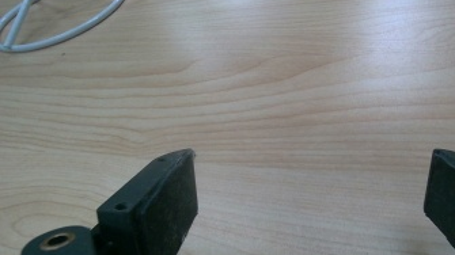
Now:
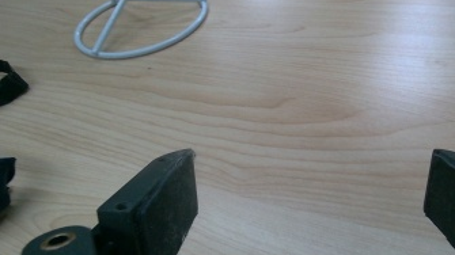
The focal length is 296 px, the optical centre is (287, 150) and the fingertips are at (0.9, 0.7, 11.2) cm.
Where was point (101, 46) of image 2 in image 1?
[14, 40]
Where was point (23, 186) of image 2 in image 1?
out of view
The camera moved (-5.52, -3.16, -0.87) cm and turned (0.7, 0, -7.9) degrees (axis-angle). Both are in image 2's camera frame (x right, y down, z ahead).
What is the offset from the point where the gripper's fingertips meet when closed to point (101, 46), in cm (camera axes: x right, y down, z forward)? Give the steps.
In image 1: (14, 40)
Lens distortion: small
With the camera's turn undone = (14, 40) rotated by (-0.7, 0, 7.9) degrees = (33, 8)
Disparity in x = 33 - 101 = -68 px
Pixels from centre = 33 - 287 = -254 px
Depth = (focal length * move right - pixels from centre * move ahead) / disparity = (296 * (-5.52) - (-254) * (-0.87)) / (-68) = (-1633.92 - 220.98) / (-68) = -1854.9 / (-68) = 27.3 cm
Right of the camera ~ -17.4 cm
Down from the camera ~ -9.6 cm
Offset = (right, down, depth) - fingertips = (-17.4, -9.6, 27.3) - (0.9, 0.7, 11.2) = (-18.3, -10.3, 16.1) cm
Between the fingers? no
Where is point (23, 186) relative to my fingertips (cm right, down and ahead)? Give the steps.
In image 1: out of view, so can't triangulate
Depth ~ 19.0 cm
Right of the camera ~ -17.1 cm
Down from the camera ~ 2.4 cm
Offset = (right, down, depth) - fingertips = (-17.1, 2.4, 19.0) - (0.9, 0.7, 11.2) = (-18.0, 1.7, 7.8) cm
Between the fingers? no
